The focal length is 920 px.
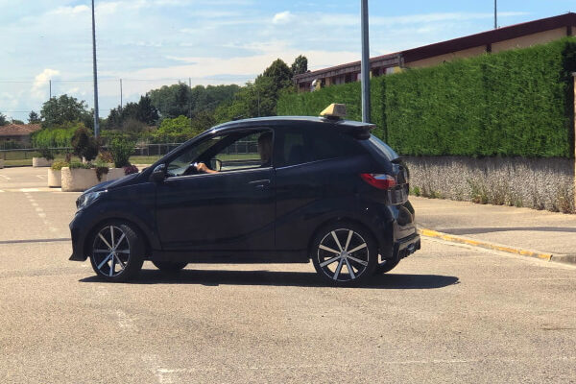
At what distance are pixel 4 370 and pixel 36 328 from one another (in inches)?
58.4

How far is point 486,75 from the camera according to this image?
20.7m

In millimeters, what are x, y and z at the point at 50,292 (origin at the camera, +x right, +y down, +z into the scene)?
(-2578, 1089, 9938)

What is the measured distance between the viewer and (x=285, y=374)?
20.5 ft

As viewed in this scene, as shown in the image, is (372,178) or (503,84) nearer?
(372,178)

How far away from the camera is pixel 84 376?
623 cm

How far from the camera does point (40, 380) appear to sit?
6.14 metres

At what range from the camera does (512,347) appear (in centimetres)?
704

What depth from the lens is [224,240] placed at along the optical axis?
1037 centimetres

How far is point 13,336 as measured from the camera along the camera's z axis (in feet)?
24.9

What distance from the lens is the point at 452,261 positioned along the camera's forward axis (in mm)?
12438

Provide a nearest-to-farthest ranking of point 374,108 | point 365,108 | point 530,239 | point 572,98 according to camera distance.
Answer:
point 530,239 → point 572,98 → point 365,108 → point 374,108

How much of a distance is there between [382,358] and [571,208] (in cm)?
1221

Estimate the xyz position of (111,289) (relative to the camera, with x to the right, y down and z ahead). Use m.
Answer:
(-1.96, 1.08, 10.19)

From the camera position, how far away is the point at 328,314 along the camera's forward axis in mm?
8523

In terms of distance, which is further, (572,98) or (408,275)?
(572,98)

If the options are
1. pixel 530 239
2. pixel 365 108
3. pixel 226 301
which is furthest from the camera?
pixel 365 108

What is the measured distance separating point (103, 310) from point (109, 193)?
6.91 ft

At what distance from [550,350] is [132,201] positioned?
210 inches

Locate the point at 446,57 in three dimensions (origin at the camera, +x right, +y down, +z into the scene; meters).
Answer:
(6.10, -5.18, 35.19)

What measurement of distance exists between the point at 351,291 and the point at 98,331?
309cm

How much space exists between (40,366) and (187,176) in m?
4.27
